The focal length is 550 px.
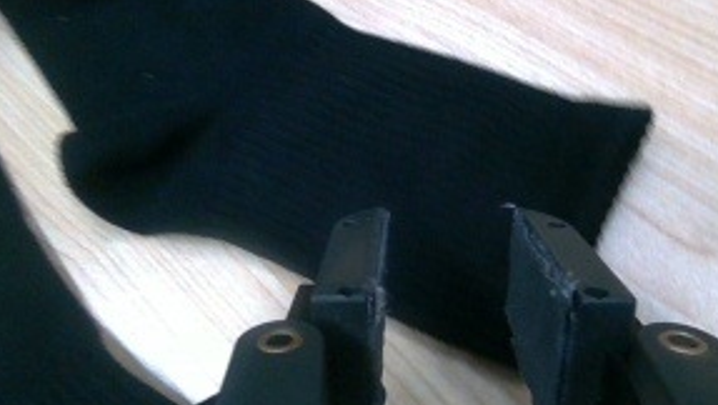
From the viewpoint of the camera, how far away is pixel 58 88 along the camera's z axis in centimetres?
18.8

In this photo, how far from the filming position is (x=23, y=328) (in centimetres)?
14.7

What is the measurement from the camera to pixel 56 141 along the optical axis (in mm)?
179

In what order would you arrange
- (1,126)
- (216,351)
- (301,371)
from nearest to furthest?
1. (301,371)
2. (216,351)
3. (1,126)

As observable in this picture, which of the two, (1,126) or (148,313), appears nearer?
(148,313)

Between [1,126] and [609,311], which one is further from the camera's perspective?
[1,126]

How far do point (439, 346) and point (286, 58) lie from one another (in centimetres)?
10.0

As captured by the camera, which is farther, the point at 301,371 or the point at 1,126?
the point at 1,126

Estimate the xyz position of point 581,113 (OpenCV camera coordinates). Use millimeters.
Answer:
(57, -23, 138)

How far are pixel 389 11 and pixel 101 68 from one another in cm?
9.5

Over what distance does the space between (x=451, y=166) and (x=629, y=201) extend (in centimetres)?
4.5

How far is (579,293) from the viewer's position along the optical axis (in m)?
0.070

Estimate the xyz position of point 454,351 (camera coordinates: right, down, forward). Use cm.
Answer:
(2.2, 3.4, 12.0)

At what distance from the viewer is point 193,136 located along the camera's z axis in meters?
0.164

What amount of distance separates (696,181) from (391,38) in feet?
0.313

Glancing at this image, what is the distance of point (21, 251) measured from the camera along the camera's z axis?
0.161 m

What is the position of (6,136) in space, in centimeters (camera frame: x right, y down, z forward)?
(-11.4, -2.1, 18.4)

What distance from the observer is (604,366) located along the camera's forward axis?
0.233 feet

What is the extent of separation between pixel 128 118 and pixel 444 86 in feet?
0.313

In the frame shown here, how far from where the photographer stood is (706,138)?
0.135 meters

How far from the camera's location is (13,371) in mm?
142

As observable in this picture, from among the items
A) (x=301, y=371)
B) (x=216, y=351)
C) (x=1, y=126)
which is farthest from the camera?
(x=1, y=126)

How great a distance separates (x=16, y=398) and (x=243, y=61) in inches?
4.37
